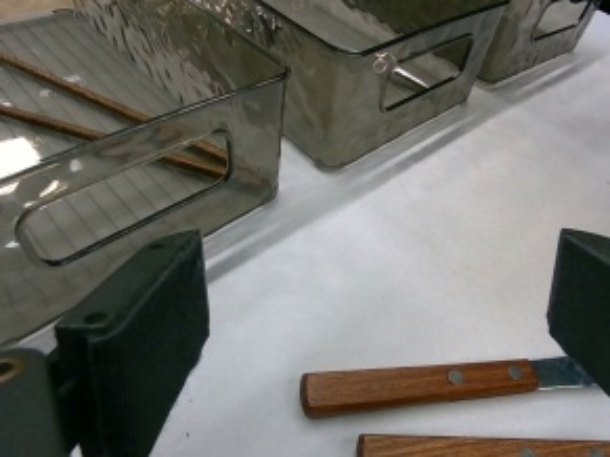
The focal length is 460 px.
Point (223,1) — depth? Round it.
~0.26 metres.
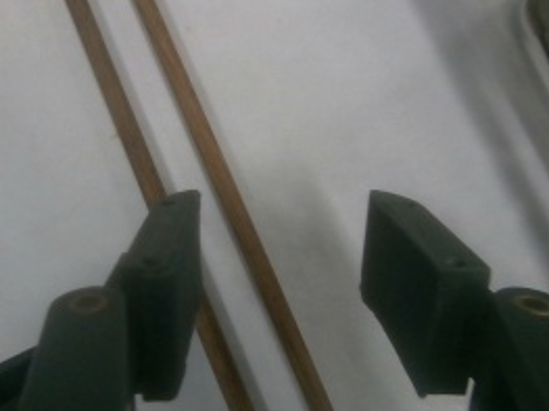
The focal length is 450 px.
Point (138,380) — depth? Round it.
~0.07 metres.
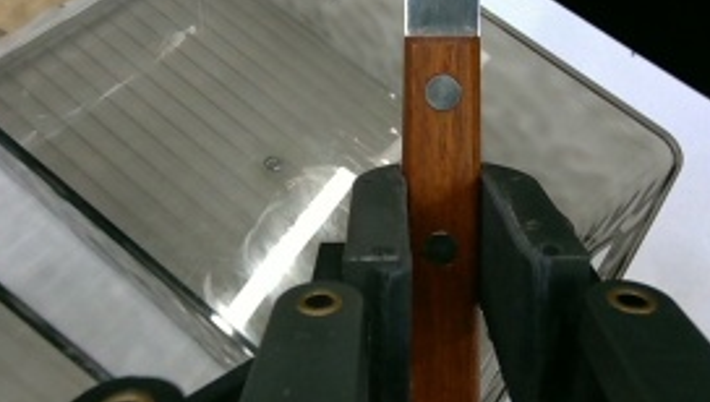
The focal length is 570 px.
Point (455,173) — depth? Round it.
~0.09 metres.
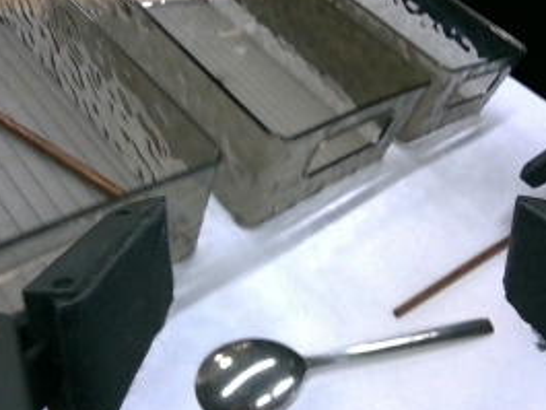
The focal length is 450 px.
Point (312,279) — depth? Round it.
~0.26 metres.
